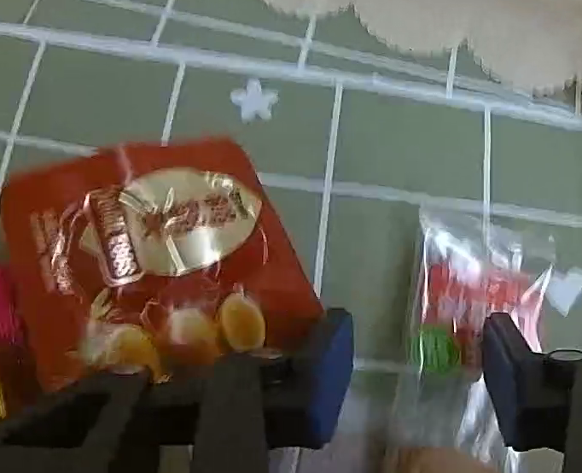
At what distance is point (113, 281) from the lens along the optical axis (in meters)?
0.140

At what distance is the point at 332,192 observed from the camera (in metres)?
0.164

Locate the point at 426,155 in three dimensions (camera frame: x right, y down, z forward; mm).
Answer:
(36, -22, 168)

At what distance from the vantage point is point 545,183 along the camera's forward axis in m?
0.166

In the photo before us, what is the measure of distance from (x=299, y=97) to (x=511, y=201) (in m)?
0.065

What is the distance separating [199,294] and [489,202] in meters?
0.080

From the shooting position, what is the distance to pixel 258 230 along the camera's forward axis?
149mm

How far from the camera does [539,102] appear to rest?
6.85 inches

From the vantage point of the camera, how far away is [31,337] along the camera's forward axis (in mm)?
136

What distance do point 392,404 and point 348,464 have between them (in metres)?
0.018

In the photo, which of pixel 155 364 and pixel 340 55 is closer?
pixel 155 364

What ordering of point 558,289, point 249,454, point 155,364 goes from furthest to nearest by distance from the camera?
point 558,289 → point 155,364 → point 249,454

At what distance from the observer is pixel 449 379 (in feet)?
0.492

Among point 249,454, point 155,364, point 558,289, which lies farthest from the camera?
point 558,289

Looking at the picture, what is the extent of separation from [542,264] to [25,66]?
15.6 centimetres

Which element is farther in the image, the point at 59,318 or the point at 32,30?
the point at 32,30

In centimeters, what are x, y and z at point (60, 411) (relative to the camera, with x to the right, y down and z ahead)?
(-3.3, 2.4, 8.3)

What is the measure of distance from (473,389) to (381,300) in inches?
1.25

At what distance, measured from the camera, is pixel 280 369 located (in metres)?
0.097

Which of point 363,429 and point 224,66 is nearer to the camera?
point 363,429

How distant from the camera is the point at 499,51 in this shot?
178mm

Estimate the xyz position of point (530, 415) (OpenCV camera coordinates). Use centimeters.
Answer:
(3.5, 2.7, 8.7)
